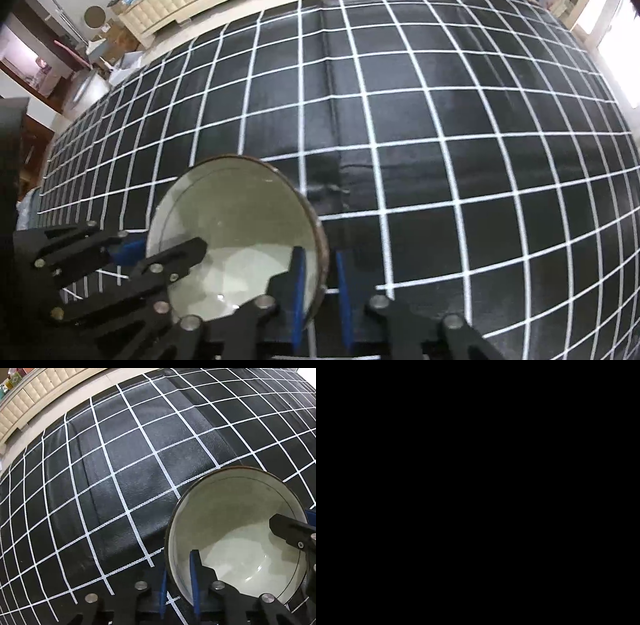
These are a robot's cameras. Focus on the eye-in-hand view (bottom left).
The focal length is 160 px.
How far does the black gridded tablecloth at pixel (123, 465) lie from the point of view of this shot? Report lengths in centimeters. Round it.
~17 cm
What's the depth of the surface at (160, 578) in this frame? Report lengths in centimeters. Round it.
~8 cm
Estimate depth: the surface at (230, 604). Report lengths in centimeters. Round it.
~5 cm
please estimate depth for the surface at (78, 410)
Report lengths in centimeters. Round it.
~22 cm
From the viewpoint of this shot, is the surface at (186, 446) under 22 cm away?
Yep
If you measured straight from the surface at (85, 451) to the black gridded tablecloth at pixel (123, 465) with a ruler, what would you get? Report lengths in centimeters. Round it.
~6 cm
